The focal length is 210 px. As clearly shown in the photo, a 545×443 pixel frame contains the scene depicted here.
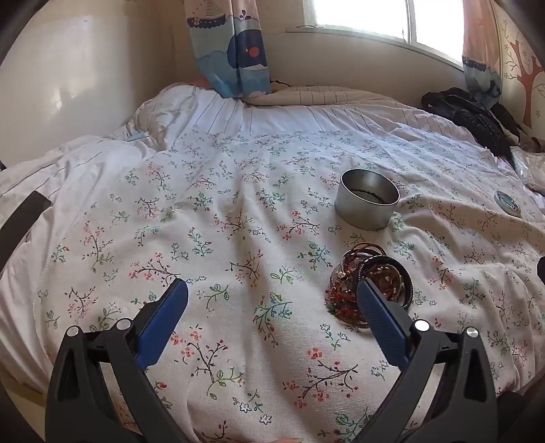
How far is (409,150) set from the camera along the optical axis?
19.00 inches

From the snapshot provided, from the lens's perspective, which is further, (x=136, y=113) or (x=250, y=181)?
(x=136, y=113)

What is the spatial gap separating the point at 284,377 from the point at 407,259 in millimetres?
211

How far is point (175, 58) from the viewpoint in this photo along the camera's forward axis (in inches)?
34.55

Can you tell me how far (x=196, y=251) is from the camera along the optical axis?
26.6 centimetres

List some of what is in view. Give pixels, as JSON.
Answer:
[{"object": "open round metal tin", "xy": [366, 200]}, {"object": "dark strap", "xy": [24, 218]}]

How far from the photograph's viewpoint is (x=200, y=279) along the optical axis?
0.737ft

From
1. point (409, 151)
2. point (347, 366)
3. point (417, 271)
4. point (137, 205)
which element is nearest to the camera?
point (347, 366)

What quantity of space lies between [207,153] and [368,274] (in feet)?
1.66

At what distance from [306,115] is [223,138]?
1.123 feet

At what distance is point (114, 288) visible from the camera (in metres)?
0.18

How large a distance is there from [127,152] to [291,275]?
45.9cm

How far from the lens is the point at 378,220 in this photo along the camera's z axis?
27.7 cm

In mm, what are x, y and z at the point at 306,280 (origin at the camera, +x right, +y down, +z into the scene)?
(40, 65, 227)

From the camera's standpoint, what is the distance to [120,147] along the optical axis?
1.321 feet

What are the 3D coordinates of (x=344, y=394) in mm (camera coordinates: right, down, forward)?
(55, 128, 109)

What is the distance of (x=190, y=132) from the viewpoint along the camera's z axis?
22.83 inches

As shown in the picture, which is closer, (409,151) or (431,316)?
(431,316)
